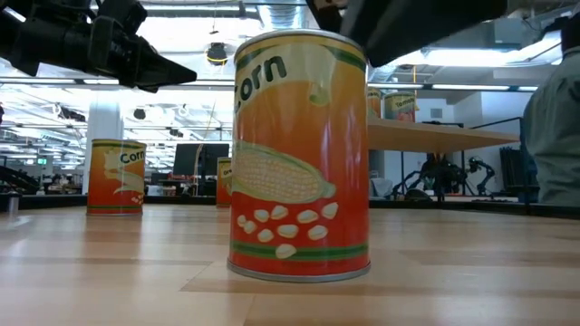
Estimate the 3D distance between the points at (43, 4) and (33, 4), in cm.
2.4
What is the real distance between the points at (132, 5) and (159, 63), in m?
0.074
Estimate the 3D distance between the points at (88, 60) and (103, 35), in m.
0.030
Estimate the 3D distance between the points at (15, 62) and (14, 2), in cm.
7.2
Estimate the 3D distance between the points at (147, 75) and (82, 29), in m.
0.091
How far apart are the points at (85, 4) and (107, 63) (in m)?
0.153
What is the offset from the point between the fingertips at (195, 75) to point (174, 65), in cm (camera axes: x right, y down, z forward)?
-2.3, -0.9, -1.6
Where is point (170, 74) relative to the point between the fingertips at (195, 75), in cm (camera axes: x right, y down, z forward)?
-2.8, 0.4, -1.6
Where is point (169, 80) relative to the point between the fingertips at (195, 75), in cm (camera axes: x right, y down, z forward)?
-2.9, 1.1, -1.6
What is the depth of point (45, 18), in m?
0.370
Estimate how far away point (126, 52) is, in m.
0.367
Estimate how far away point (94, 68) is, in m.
0.317
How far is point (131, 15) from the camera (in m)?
0.391
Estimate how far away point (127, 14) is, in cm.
37.9
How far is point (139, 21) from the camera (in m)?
0.415
